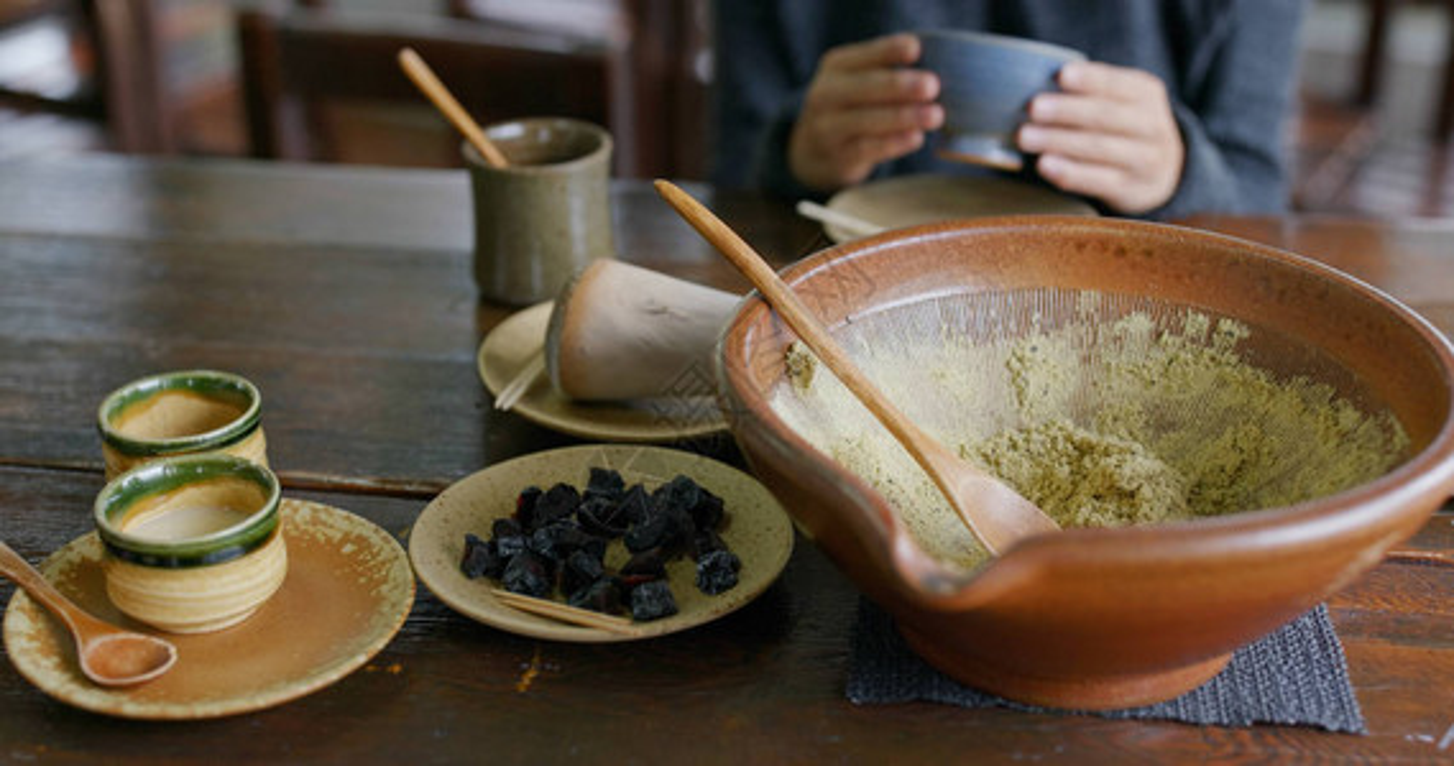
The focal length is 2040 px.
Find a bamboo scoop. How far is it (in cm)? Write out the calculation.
Position in the image: (933, 458)
Edge pixels: (658, 182), (1031, 534)
Size in pixels = sqrt((1031 - 658)^2 + (534 - 182)^2) = 513 px
True size: about 19.0 cm
Depth = focal length * true size / size in pixels = 2040 * 19.0 / 513 = 75.6 cm
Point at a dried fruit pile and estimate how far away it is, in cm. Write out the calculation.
Position in the image: (589, 532)
Edge pixels: (466, 550), (721, 540)
Size in pixels = sqrt((721 - 466)^2 + (550 - 540)^2) = 255 px
True size: about 9.8 cm
Depth = focal length * true size / size in pixels = 2040 * 9.8 / 255 = 78.4 cm
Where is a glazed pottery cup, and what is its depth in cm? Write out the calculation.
Position in the image: (192, 542)
Edge pixels: (106, 555), (279, 527)
Size in pixels = sqrt((279 - 106)^2 + (555 - 527)^2) = 175 px
True size: about 6.3 cm
Depth = focal length * true size / size in pixels = 2040 * 6.3 / 175 = 73.4 cm
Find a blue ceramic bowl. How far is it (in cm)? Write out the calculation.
Position in the image: (987, 90)
Edge pixels: (962, 159), (1005, 37)
Size in pixels = sqrt((1005 - 962)^2 + (159 - 37)^2) = 129 px
True size: about 6.7 cm
Depth = focal length * true size / size in pixels = 2040 * 6.7 / 129 = 106.0 cm
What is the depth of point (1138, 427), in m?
0.83
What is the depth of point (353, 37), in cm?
131.8
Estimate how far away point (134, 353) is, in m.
1.00
